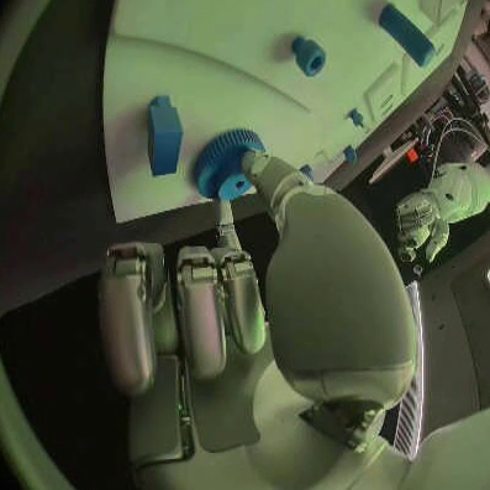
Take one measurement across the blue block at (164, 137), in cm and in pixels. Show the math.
True span ≈ 3.2 cm
Edge pixels: (164, 95), (164, 174)
Apparent span = 174 − 95 = 79 px
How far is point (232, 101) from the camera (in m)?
0.088
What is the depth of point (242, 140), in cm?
10.8
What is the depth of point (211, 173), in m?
0.119
